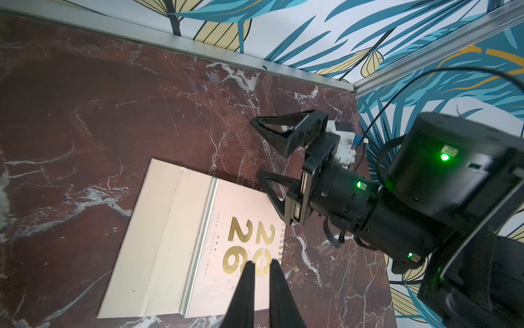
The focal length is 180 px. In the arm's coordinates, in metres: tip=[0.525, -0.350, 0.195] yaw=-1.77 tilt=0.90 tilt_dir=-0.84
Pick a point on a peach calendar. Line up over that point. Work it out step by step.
Peach calendar: pixel (170, 241)
Where the gripper would land: (180, 231)
Error right in the picture: about -0.009 m
Error up in the picture: about -0.009 m
Picture right, in the arm's axes = (cos(yaw), sin(yaw)) = (cos(-1.77), sin(-1.77)) = (-0.198, -0.980)
Picture up, in the arm's axes = (-sin(yaw), cos(yaw)) = (0.980, -0.198)
Move = error right * picture right + error up * picture up = -0.009 * (-0.198, -0.980) + (-0.009) * (0.980, -0.198) = (-0.007, 0.011) m
New position = tip + move = (0.525, -0.350) + (-0.007, 0.011) = (0.518, -0.339) m
Distance to move = sqrt((-0.007)^2 + 0.011^2) = 0.013 m
Lined up already (within 0.02 m)? 0.013 < 0.02, so yes
